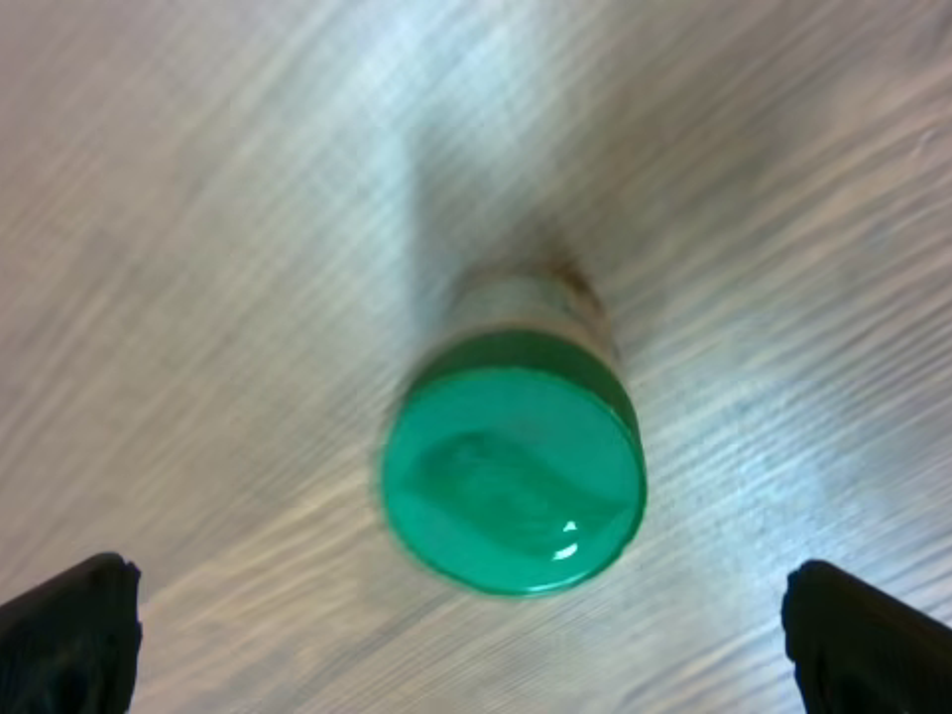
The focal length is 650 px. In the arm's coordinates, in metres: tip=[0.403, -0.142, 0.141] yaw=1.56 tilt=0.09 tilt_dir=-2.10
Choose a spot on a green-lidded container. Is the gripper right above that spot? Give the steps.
Green-lidded container: pixel (512, 482)
Spot straight below the gripper: (498, 405)
Gap right in the image ≈ 0.004 m
Gap up in the image ≈ -0.020 m
Image right, in the arm's axes = (cos(yaw), sin(yaw)) = (cos(1.56), sin(1.56)) = (0.011, 1.000)
Image up, in the arm's axes = (-sin(yaw), cos(yaw)) = (-1.000, 0.011)
Move = gap right × image right + gap up × image up = 0.004 × (0.011, 1.000) + (-0.020) × (-1.000, 0.011) = (0.020, 0.004) m
Target = tip + move = (0.403, -0.142) + (0.020, 0.004) = (0.423, -0.138) m
Distance to move = √(0.020² + 0.004²) = 0.02040 m
Lined up (within 0.02 m)? 0.02040 ≥ 0.02, so no
